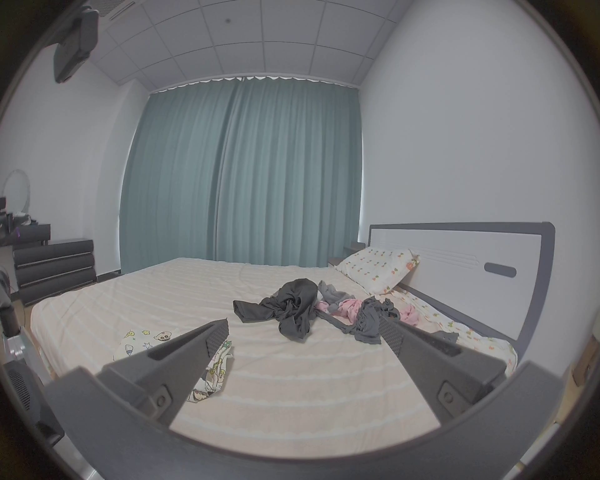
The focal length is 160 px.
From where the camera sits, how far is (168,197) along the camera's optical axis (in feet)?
5.35

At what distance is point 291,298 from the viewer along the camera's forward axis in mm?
606

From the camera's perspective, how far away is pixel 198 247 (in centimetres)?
170.7

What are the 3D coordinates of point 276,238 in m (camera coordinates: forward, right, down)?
(1.790, -0.258, -0.026)

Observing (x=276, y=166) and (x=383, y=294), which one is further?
(x=276, y=166)

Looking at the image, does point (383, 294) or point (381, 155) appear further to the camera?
point (381, 155)

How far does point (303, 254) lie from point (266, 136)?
4.829ft

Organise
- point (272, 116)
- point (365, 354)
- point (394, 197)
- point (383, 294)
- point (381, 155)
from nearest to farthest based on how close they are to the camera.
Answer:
point (365, 354)
point (383, 294)
point (394, 197)
point (381, 155)
point (272, 116)

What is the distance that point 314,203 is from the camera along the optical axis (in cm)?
180.2

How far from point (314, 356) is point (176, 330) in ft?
1.53

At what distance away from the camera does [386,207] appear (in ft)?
4.31

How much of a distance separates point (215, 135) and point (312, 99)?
1.33 m

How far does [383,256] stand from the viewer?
1107mm

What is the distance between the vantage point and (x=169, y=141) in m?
1.54

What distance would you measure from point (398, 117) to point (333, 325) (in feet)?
5.32

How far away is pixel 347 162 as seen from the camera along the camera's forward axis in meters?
1.82

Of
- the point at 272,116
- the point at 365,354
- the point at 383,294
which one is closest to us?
the point at 365,354

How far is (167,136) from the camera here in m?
1.53

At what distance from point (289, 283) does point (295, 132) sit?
1805 millimetres

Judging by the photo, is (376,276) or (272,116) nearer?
(376,276)

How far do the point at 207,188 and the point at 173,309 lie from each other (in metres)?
1.53

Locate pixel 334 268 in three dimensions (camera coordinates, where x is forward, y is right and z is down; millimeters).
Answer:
(1504, 335, 265)

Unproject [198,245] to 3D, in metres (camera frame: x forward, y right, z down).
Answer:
(1.707, -1.185, 0.060)
